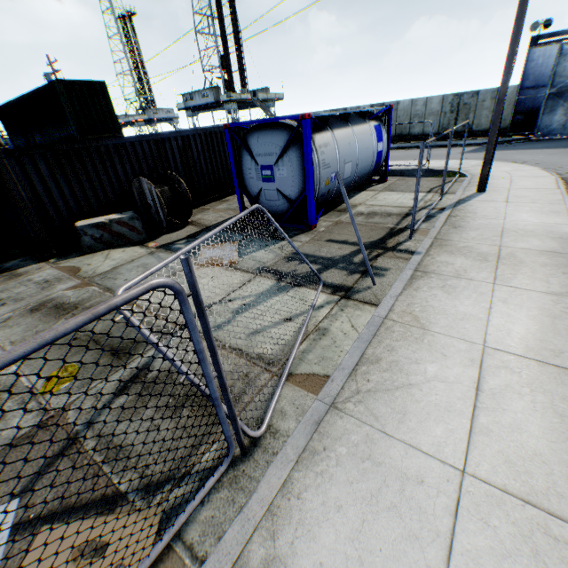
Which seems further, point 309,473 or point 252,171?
point 252,171

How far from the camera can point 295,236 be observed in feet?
26.9

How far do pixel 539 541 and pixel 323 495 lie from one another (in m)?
1.60

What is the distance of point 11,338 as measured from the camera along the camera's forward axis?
5.17 metres

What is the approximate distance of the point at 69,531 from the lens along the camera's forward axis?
2486mm

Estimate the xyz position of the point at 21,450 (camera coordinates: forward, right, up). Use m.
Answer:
(3.21, -2.96, -1.88)

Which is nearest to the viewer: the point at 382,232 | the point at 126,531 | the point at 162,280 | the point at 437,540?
the point at 162,280

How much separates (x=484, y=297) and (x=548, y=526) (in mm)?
3327

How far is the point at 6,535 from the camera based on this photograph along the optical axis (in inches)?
98.7

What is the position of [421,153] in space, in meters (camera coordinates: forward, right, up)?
(6.17, 2.98, 2.84)

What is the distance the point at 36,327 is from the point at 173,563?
5.15 meters

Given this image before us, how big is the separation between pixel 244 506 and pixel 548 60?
99.2 feet

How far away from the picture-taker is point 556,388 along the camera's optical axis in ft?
10.5

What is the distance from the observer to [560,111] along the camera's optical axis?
791 inches

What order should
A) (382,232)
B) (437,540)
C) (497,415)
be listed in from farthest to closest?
(382,232)
(497,415)
(437,540)

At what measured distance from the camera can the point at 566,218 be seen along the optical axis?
727cm

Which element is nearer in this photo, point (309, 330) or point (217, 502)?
point (217, 502)

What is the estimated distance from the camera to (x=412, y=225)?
6977 millimetres

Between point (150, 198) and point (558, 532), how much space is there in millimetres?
10649

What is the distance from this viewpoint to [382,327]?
4.37m

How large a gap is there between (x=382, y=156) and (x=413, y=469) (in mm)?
12319

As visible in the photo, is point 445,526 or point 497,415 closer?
point 445,526

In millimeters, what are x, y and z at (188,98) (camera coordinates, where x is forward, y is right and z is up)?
(43281, -14540, 28200)
